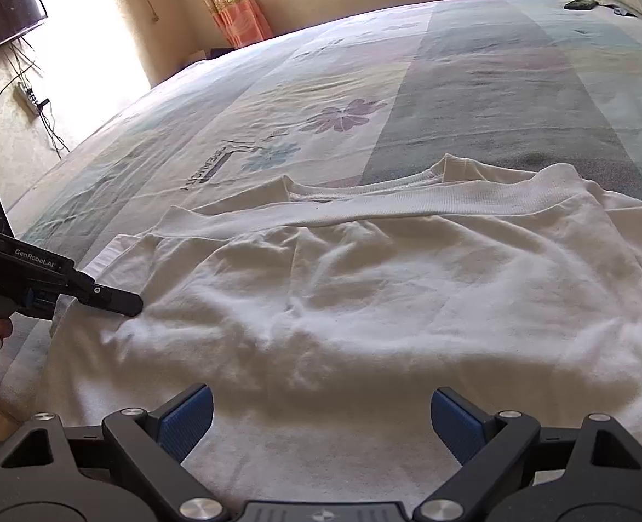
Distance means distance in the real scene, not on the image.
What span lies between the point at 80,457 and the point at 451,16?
113.4cm

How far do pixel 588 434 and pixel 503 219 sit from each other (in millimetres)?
187

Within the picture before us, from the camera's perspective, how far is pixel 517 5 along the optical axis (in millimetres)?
893

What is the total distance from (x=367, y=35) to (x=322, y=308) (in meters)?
0.88

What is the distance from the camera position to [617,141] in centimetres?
28.3

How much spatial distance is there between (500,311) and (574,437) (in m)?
0.11

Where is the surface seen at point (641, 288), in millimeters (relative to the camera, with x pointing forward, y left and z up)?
(157, -159, -9)

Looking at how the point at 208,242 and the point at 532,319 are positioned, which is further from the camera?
the point at 208,242

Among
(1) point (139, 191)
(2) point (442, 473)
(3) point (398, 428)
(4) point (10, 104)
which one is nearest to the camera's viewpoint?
(2) point (442, 473)

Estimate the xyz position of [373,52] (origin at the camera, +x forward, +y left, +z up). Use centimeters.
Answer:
(71.4, -10.0, 40.4)

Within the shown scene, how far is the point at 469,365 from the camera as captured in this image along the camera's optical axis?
166 mm

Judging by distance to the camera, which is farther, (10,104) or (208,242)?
(10,104)

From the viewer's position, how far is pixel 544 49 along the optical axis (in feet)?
1.64

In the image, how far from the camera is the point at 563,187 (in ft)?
0.78

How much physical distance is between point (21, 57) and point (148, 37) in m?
0.95

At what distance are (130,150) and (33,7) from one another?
157.7cm

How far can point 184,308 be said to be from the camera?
0.28 metres

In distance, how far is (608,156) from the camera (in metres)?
0.27

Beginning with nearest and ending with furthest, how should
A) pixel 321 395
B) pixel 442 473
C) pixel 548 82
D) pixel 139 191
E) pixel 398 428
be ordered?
pixel 442 473 → pixel 398 428 → pixel 321 395 → pixel 548 82 → pixel 139 191

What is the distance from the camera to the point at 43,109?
1.59 m

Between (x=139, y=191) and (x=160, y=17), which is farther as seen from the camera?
(x=160, y=17)

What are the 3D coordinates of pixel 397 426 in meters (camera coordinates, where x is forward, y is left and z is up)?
(0.169, -0.034, -0.073)

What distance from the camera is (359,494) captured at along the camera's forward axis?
15.4cm
